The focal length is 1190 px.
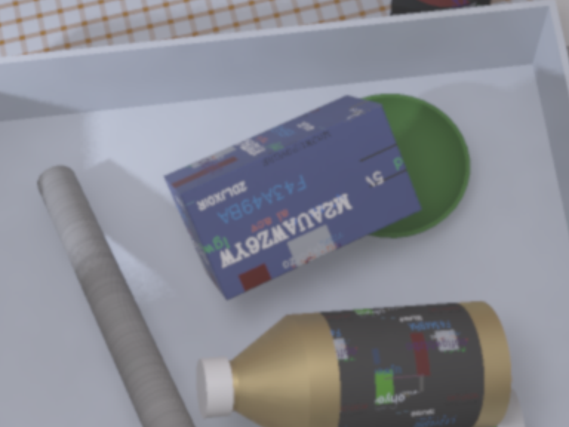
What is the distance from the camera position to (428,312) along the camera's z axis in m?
0.62

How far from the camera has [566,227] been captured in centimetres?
75.3

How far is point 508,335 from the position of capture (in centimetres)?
72.7

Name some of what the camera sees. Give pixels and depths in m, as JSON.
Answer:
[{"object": "bottle", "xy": [366, 374], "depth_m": 0.590}, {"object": "box", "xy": [292, 193], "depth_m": 0.655}]

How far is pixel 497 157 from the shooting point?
775 millimetres

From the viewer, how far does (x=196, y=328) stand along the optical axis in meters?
0.74

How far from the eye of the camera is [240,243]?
65.3 centimetres

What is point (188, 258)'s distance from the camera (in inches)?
29.80

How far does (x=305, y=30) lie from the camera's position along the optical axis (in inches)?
28.94
